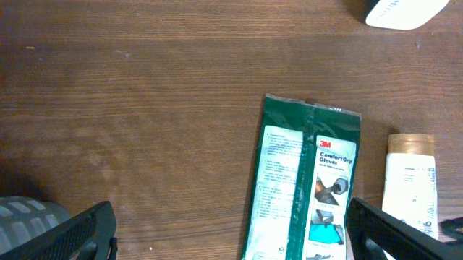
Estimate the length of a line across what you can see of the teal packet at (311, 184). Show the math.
Actual size: about 13.2 cm
Endpoints: (254, 177), (351, 190)
Apparent size = sqrt((351 - 254)^2 + (190 - 177)^2) = 98 px
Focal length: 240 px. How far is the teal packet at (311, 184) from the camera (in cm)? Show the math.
Depth = focal length * actual size / apparent size = 240 * 13.2 / 98 = 32.3 cm
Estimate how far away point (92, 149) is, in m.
0.303
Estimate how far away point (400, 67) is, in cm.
35.8
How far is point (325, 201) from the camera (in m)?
0.300
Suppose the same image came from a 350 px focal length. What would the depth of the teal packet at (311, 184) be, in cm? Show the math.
Depth = focal length * actual size / apparent size = 350 * 13.2 / 98 = 47.1 cm
